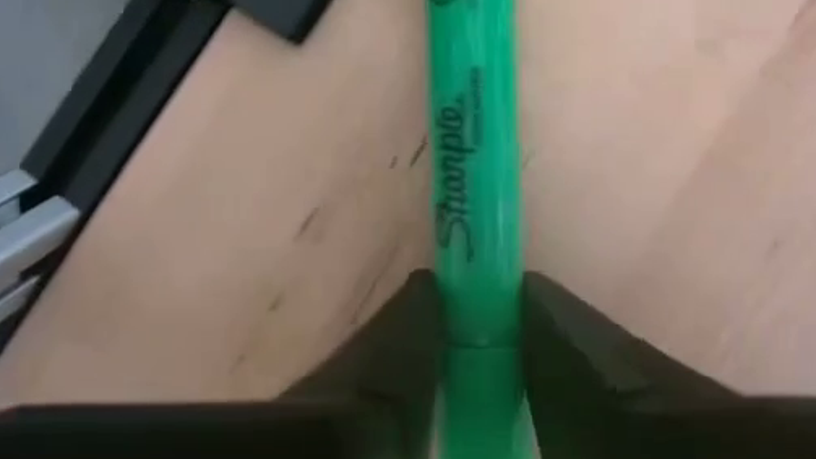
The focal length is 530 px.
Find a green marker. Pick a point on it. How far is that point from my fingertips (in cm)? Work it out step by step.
Where the fingertips would meet: pixel (481, 294), depth ≈ 10.9 cm
Green marker: pixel (476, 195), depth ≈ 8.5 cm
Ahead = object depth - fingertip depth = 8.5 - 10.9 = -2.4 cm
Right of the fingertips ≈ -0.3 cm
Down from the fingertips ≈ -2.0 cm
Distance = sqrt(ahead^2 + right^2 + down^2) = sqrt((-2.4)^2 + (-0.3)^2 + (-2.0)^2) = 3.1 cm
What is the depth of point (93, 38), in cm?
9.7
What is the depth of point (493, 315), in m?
0.086
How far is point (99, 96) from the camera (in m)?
0.095
